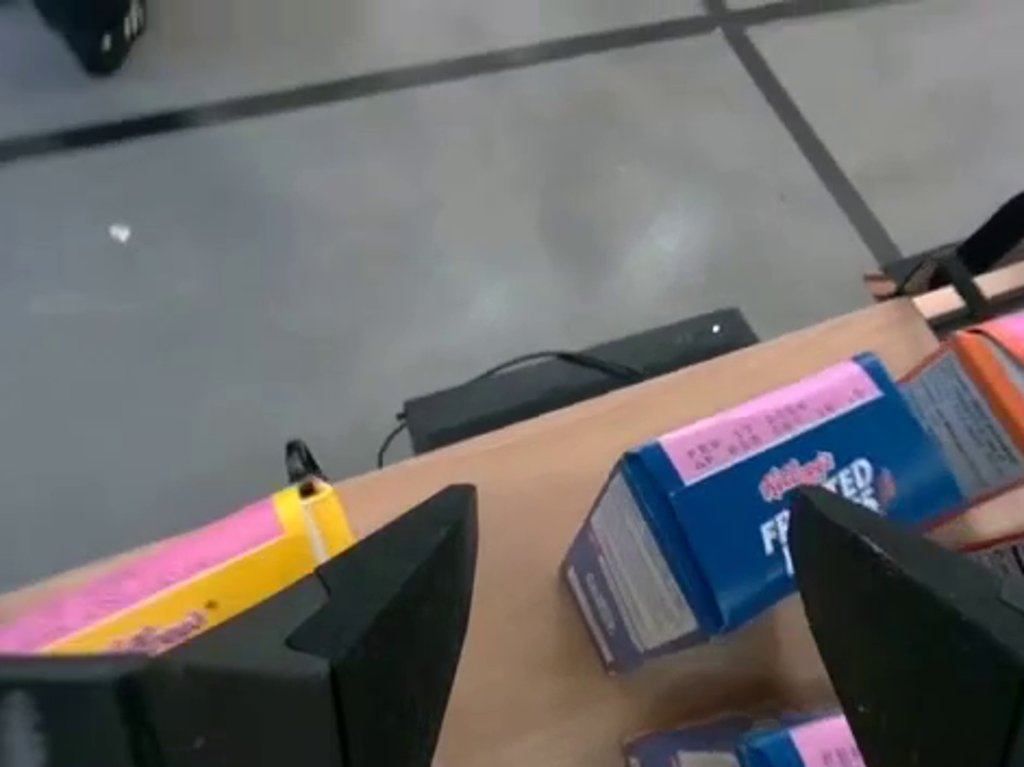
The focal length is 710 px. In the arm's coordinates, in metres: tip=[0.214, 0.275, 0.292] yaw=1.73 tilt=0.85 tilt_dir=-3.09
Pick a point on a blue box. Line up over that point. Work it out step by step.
Blue box: pixel (677, 561)
Going straight down, the gripper lands at: (555, 662)
Gap right in the image: about 0.015 m
Gap up in the image: about 0.005 m
Image right, in the arm's axes = (cos(yaw), sin(yaw)) = (cos(1.73), sin(1.73)) = (-0.159, 0.987)
Image up, in the arm's axes = (-sin(yaw), cos(yaw)) = (-0.987, -0.159)
Move = gap right * image right + gap up * image up = 0.015 * (-0.159, 0.987) + 0.005 * (-0.987, -0.159) = (-0.007, 0.014) m
New position = tip + move = (0.214, 0.275) + (-0.007, 0.014) = (0.207, 0.289) m
Length of the move = sqrt((-0.007)^2 + 0.014^2) = 0.016 m
Lined up to begin with (within 0.02 m)? 0.016 < 0.02, so yes
